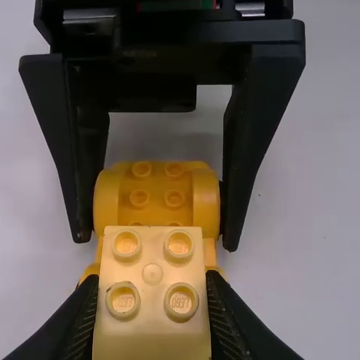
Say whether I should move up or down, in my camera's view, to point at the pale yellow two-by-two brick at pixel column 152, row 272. Up
